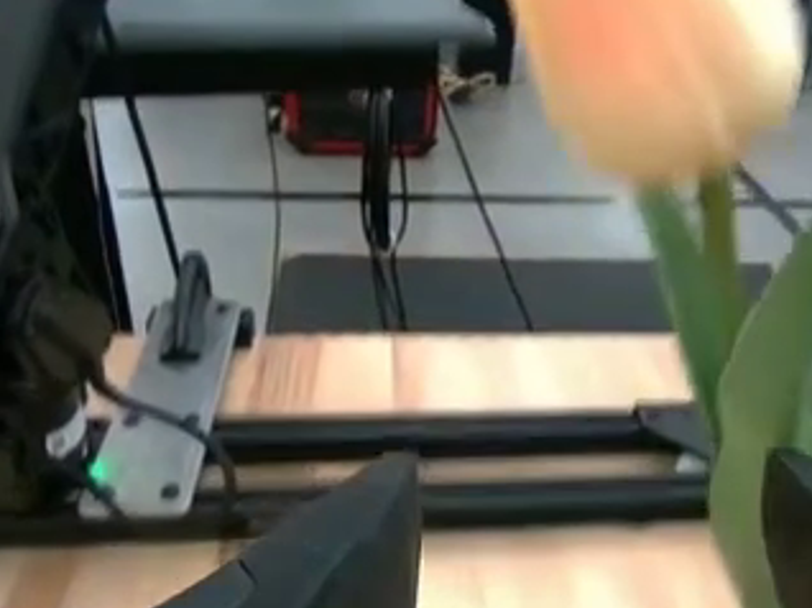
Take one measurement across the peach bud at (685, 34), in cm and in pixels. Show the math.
True size ≈ 3.2 cm
Opposite edges: (522, 34), (800, 34)
Apparent size = 800 − 522 = 278 px
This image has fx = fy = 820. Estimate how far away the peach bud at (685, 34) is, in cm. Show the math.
Depth = focal length × true size ÷ apparent size = 820 × 3.2 ÷ 278 = 9.4 cm
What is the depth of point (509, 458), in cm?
45.7
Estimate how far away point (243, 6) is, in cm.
67.9
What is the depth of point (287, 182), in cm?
276.3
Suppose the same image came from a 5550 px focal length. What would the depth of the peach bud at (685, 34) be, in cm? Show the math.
Depth = focal length × true size ÷ apparent size = 5550 × 3.2 ÷ 278 = 63.9 cm
